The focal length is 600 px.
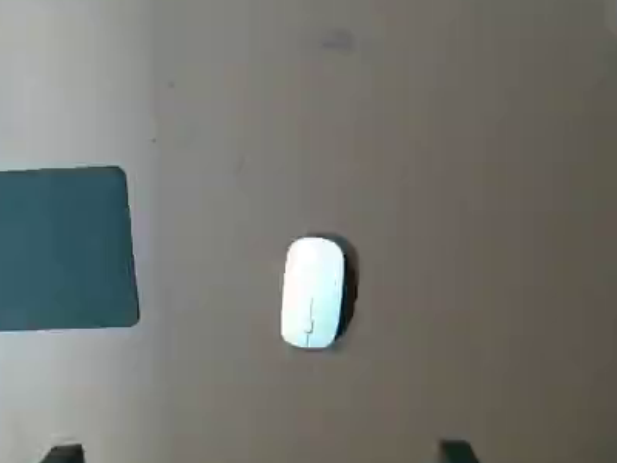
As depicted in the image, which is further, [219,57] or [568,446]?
[568,446]

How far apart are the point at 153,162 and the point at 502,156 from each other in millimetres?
338

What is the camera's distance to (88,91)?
0.57 meters

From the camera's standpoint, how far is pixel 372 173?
1.914 ft

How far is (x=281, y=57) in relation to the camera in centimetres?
56.6

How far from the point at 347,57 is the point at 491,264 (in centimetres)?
24.7

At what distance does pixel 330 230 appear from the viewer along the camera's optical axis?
23.33 inches

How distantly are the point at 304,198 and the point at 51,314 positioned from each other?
284mm

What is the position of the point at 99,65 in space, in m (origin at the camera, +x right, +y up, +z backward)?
(-0.199, 0.158, -0.566)

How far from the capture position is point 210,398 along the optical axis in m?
0.62

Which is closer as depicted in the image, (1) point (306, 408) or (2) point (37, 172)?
(2) point (37, 172)

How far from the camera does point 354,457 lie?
0.63 m

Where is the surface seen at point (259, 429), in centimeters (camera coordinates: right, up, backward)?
(-5.1, -20.9, -62.5)

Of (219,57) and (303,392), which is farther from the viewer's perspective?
(303,392)

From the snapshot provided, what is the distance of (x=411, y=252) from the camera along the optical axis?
59.6 cm

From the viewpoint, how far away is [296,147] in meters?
0.58

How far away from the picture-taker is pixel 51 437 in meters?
0.63

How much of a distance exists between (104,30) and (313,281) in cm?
31.1

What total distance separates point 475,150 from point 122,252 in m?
0.36

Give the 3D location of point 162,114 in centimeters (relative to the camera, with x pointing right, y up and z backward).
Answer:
(-14.0, 11.2, -57.3)

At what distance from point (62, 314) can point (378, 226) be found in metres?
0.33
